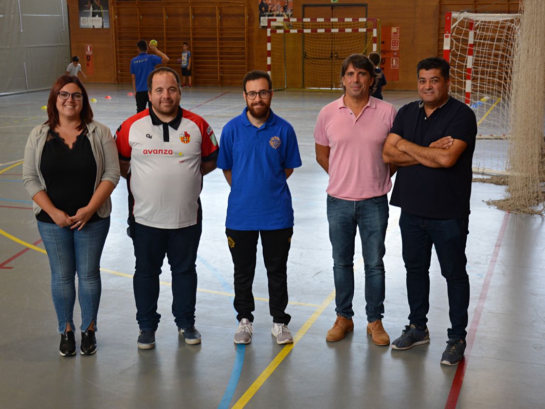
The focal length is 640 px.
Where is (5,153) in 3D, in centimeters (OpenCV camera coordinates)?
(-480, -92, 1134)

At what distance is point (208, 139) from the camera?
4109 millimetres

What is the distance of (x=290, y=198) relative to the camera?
13.7ft

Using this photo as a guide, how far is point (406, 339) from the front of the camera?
4184mm

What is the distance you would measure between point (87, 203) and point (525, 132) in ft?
20.1

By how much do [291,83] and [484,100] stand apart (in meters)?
8.04

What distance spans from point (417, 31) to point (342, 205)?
1961 centimetres

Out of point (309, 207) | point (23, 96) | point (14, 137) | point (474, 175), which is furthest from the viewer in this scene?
point (23, 96)

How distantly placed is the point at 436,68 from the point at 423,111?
28 cm

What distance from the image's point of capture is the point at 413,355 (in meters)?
4.11

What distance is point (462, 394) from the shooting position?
143 inches

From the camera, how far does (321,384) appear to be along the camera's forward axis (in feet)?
12.3

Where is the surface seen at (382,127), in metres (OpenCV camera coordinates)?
(0.70, -0.49, 4.06)

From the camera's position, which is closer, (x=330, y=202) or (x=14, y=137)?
(x=330, y=202)

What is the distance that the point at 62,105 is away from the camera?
3835 mm

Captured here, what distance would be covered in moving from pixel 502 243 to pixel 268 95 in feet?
11.9

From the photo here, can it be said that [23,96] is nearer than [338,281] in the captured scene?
No

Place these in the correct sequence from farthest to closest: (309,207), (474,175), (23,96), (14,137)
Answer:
1. (23,96)
2. (14,137)
3. (474,175)
4. (309,207)

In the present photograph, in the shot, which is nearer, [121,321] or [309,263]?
[121,321]

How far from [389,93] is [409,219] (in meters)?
18.2

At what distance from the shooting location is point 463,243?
3.91 meters

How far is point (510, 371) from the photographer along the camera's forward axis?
389cm

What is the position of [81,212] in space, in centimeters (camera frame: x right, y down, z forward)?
(-116, 5, 384)
